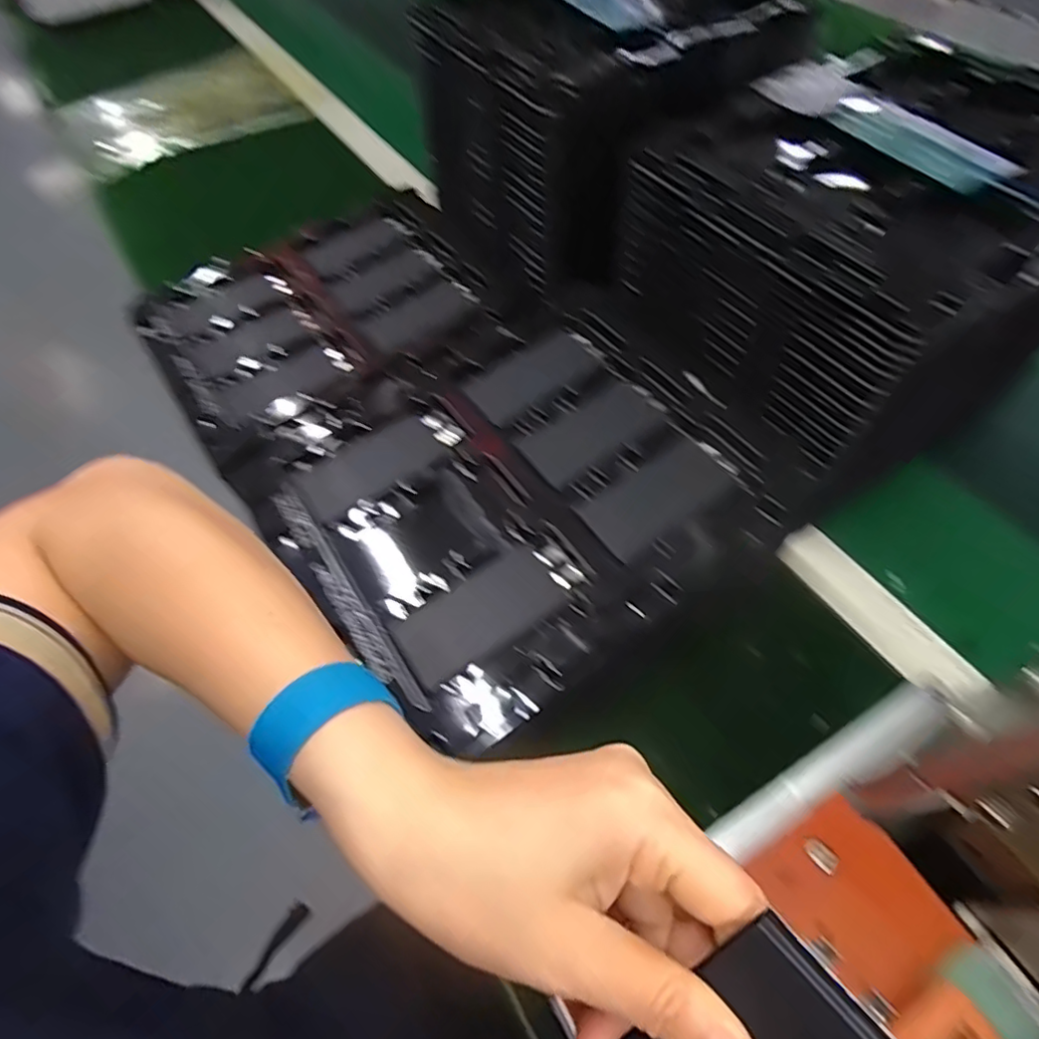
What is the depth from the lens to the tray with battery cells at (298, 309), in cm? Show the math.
Edge pixels: (163, 377), (438, 215)
Real span across the line of sight ≈ 26.4 cm
Apparent span = √((438 - 163)² + (377 - 215)²) = 319 px
Focal length ≈ 600 px
Depth = focal length × real span / apparent span = 600 × 26.4 / 319 = 49.7 cm
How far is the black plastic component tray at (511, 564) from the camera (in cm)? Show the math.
Edge pixels: (383, 679), (734, 426)
Real span across the line of sight ≈ 25.6 cm
Apparent span = √((734 - 383)² + (679 - 426)²) = 433 px
Depth = focal length × real span / apparent span = 600 × 25.6 / 433 = 35.5 cm
